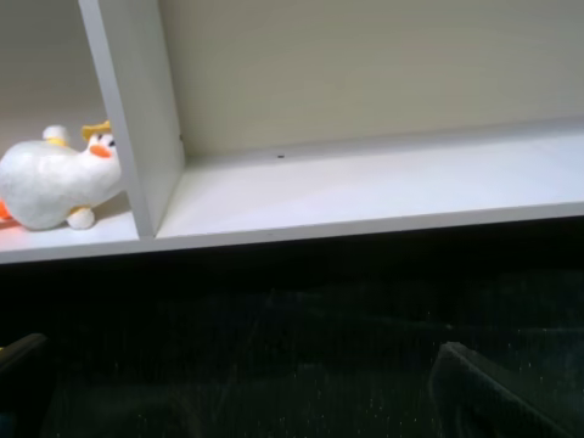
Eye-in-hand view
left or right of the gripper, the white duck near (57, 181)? Left, no doubt.
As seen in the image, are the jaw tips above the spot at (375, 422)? Yes.
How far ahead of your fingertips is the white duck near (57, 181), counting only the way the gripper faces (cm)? Something like 22 cm.
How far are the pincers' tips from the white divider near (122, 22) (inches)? It's 10 in.
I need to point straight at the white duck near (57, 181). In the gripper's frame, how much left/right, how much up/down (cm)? Move the gripper 15 cm left and 5 cm down.
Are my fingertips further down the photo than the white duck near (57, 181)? Yes.
